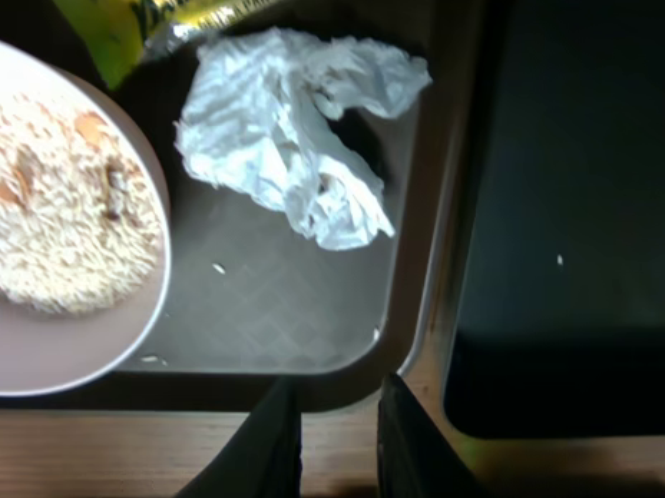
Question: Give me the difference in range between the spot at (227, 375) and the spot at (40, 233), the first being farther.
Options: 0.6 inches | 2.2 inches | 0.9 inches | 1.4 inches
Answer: 2.2 inches

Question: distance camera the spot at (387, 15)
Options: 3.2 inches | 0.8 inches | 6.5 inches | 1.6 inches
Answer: 6.5 inches

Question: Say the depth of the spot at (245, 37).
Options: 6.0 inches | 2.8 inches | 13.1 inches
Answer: 6.0 inches

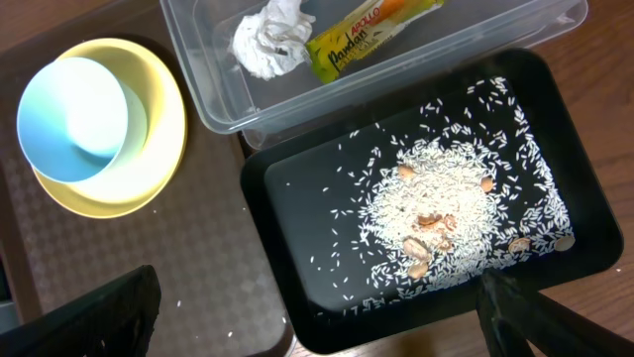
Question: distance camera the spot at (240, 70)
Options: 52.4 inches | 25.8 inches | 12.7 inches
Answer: 12.7 inches

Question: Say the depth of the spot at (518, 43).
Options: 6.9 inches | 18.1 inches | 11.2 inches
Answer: 11.2 inches

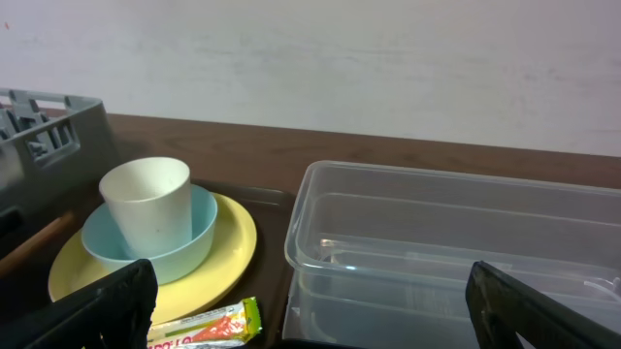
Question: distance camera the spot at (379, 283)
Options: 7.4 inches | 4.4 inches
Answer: 7.4 inches

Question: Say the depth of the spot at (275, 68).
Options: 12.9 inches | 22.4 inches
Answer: 22.4 inches

